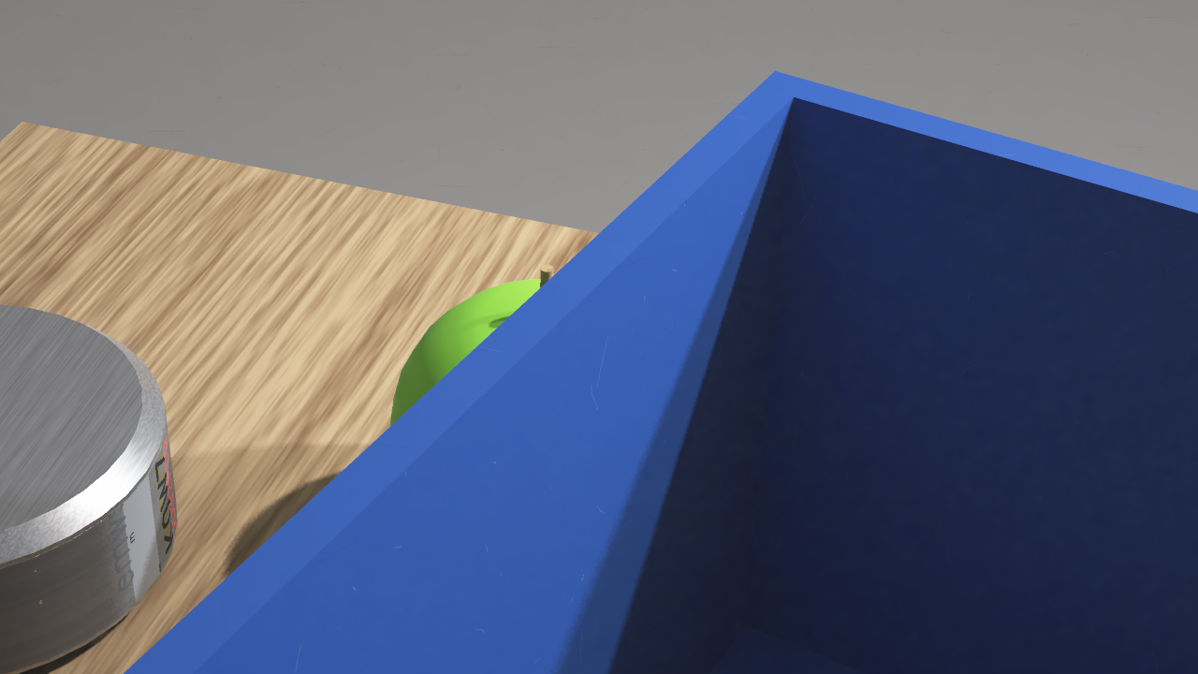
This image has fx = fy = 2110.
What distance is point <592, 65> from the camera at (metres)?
2.100 m.

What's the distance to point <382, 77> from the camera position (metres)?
2.070 m.

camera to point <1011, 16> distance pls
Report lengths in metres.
2.214 m.

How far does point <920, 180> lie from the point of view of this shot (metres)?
0.340 m.

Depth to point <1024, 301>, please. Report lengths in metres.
0.342 m.

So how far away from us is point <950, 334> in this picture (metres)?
0.353 m.

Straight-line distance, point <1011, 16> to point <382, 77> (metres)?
0.665 m.

